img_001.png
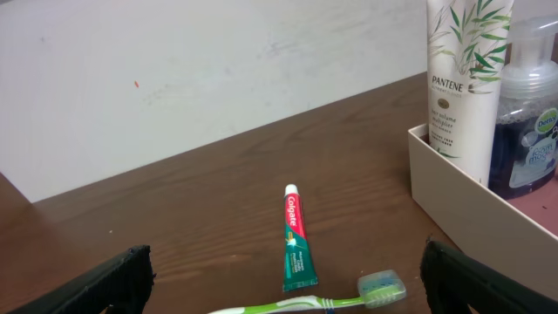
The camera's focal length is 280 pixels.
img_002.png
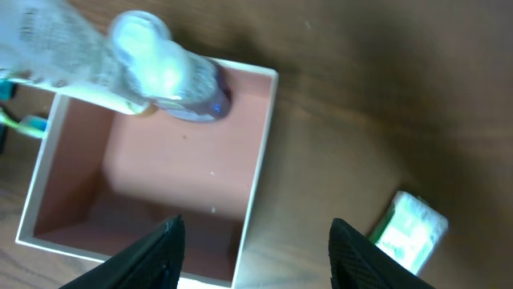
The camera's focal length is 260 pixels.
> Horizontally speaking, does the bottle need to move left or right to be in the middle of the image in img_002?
right
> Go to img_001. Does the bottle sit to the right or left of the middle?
right
